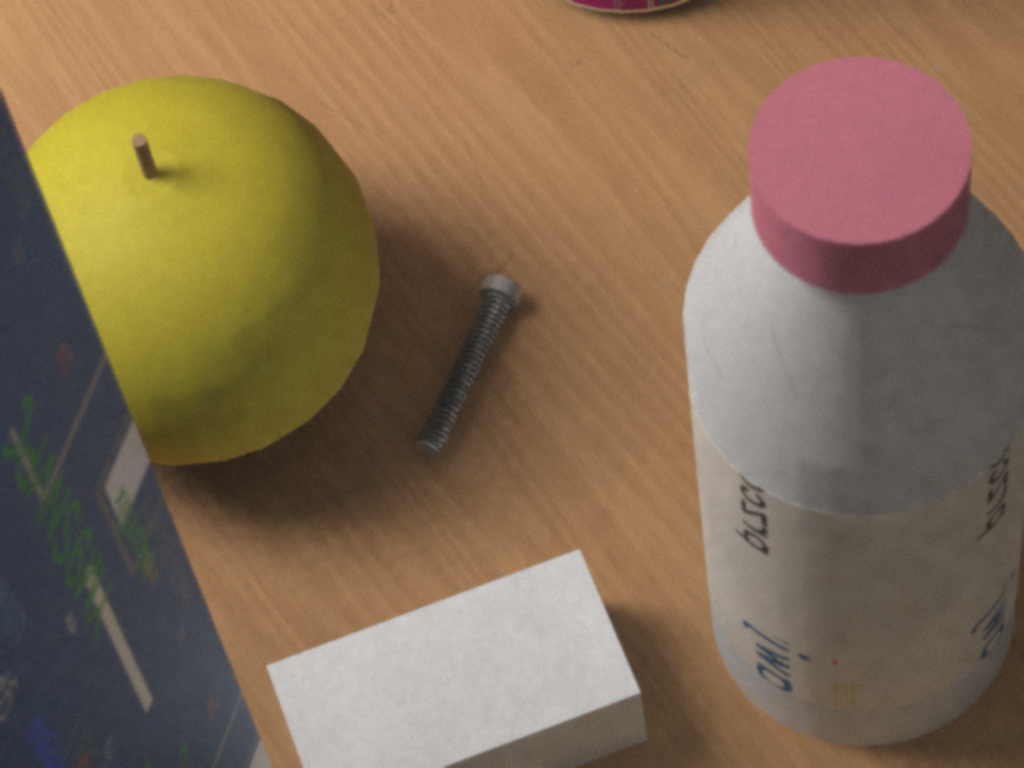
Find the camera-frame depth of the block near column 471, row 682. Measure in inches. 21.8 inches
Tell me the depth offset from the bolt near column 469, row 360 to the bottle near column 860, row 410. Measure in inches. -5.1 inches
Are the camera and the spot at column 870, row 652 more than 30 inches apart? nope
